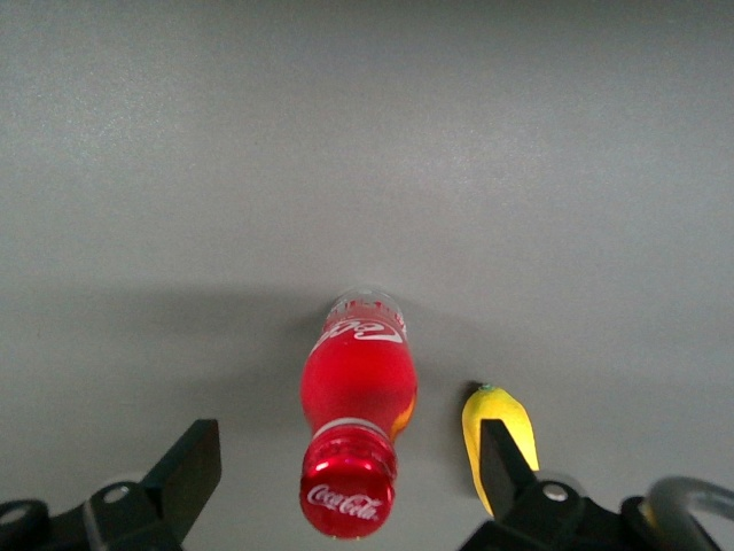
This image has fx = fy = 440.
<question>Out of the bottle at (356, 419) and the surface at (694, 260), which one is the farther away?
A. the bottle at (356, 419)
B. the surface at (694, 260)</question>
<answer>B. the surface at (694, 260)</answer>
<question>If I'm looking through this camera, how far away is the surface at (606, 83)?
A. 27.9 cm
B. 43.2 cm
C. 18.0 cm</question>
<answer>A. 27.9 cm</answer>
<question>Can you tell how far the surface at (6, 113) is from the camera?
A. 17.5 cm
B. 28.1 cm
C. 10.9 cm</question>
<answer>B. 28.1 cm</answer>
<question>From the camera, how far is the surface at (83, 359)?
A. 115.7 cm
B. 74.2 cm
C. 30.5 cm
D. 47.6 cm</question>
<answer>C. 30.5 cm</answer>
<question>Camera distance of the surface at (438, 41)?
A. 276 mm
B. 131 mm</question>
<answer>A. 276 mm</answer>
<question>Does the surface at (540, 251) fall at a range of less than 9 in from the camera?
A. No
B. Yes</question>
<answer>A. No</answer>
